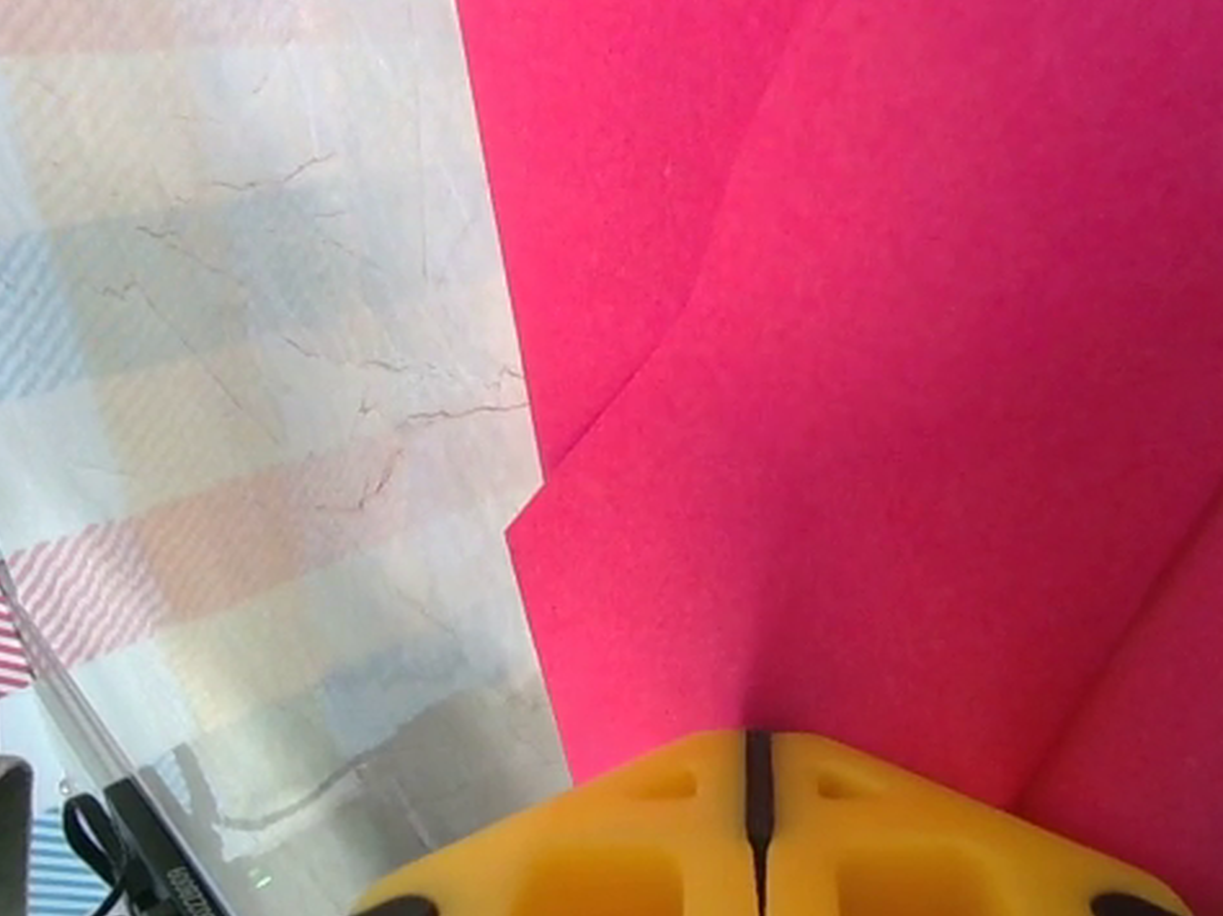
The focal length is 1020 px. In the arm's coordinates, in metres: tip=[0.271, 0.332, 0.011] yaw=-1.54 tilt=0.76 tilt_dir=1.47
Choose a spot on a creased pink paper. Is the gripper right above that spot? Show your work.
Creased pink paper: pixel (1017, 298)
Where the gripper would land: (777, 774)
Gap right in the image ≈ 0.022 m
Gap up in the image ≈ 0.049 m
Image right, in the arm's axes = (cos(yaw), sin(yaw)) = (cos(-1.54), sin(-1.54)) = (0.031, -1.000)
Image up, in the arm's axes = (-sin(yaw), cos(yaw)) = (1.000, 0.031)
Move = gap right × image right + gap up × image up = 0.022 × (0.031, -1.000) + 0.049 × (1.000, 0.031) = (0.050, -0.020) m
Target = tip + move = (0.271, 0.332) + (0.050, -0.020) = (0.321, 0.312) m
Length of the move = √(0.050² + (-0.020)²) = 0.054 m
Lined up (within 0.02 m)? 0.054 ≥ 0.02, so no
